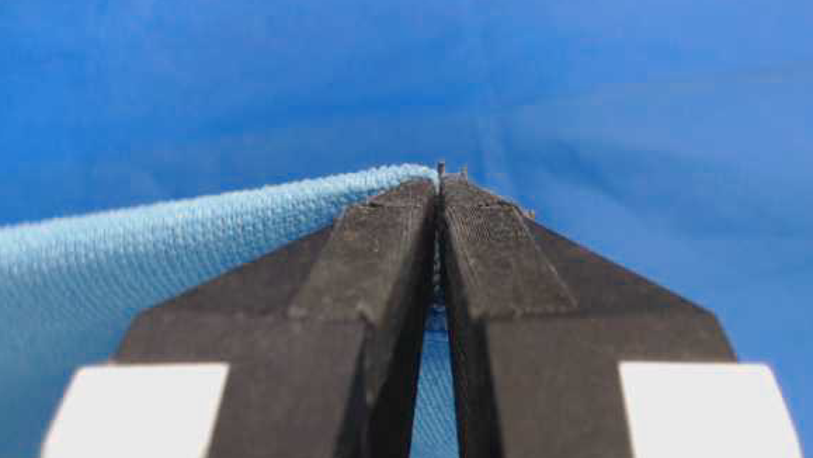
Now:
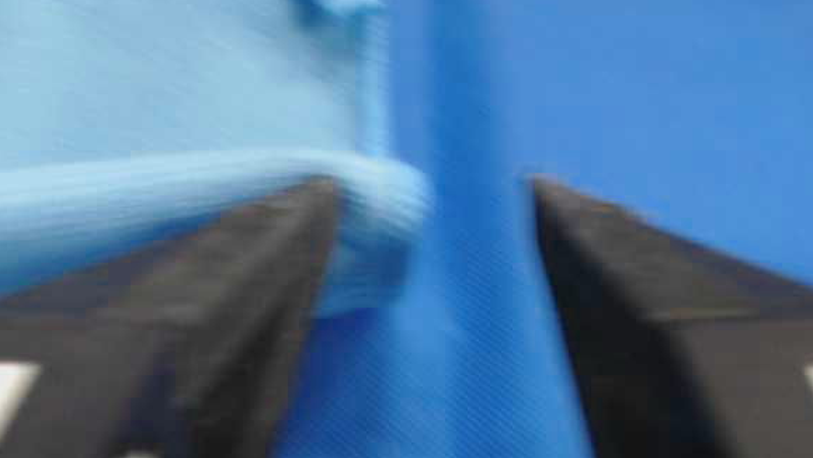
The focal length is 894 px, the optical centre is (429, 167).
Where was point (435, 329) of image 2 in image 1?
out of view
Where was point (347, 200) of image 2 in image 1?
moved
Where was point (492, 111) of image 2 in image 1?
hidden
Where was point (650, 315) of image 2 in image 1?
on the gripper
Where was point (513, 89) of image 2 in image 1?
hidden
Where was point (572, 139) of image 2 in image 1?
hidden
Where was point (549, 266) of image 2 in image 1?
on the gripper
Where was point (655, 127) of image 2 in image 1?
hidden
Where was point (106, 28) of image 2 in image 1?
hidden
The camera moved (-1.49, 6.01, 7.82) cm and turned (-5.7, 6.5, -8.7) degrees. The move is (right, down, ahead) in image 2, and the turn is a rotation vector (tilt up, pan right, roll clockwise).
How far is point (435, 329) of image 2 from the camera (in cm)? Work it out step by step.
In image 1: out of view, so can't triangulate
Estimated depth: about 20.8 cm
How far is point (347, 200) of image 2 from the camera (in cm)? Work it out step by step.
In image 1: it moved, so can't triangulate
Estimated depth: about 17.6 cm
